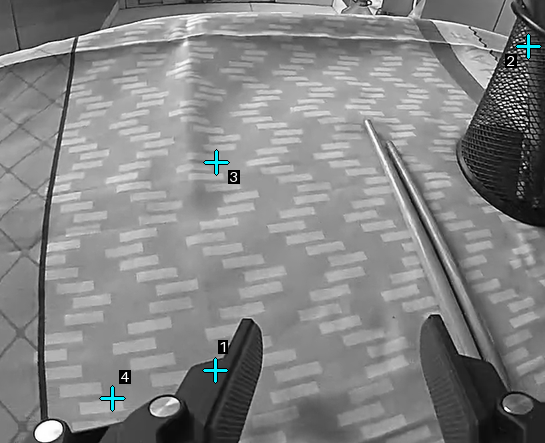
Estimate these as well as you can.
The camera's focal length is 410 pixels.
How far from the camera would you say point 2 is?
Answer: 0.145 m
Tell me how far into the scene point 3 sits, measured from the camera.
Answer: 0.195 m
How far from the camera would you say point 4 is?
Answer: 0.121 m
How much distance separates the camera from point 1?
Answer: 0.091 m
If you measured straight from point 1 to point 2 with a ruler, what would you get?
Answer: 0.177 m
